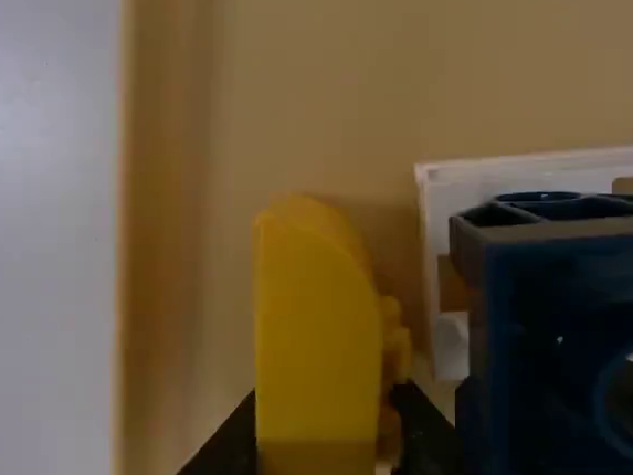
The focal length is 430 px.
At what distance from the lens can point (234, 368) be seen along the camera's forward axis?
104 mm

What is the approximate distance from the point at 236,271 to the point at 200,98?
38 mm

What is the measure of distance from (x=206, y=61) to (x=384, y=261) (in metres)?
0.06

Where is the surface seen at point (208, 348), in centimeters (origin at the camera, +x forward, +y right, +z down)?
(10.3, -2.6, 2.7)

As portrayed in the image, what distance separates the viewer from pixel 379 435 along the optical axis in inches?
2.86

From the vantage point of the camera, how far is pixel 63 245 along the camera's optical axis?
0.10 meters

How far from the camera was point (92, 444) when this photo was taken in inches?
4.51

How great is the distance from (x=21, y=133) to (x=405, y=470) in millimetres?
109

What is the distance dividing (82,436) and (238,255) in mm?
68

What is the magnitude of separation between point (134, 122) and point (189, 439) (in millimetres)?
77

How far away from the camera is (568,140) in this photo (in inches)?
3.44

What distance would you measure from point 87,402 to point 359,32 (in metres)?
0.11

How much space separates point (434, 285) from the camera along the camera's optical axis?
9.2 centimetres

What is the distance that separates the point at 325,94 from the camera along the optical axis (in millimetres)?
90

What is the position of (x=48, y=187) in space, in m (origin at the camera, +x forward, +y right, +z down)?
(0.103, -0.063, -0.012)

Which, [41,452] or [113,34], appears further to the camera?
[41,452]

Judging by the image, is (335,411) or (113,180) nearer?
(335,411)

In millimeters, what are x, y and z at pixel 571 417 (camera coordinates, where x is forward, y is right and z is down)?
(49, 30, 21)

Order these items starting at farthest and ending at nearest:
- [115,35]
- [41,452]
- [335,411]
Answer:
1. [41,452]
2. [115,35]
3. [335,411]

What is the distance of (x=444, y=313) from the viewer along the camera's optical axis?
92mm

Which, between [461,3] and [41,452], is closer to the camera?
[461,3]

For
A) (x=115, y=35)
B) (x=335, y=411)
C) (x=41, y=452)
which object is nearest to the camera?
(x=335, y=411)

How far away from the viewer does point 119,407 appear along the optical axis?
3.90 inches
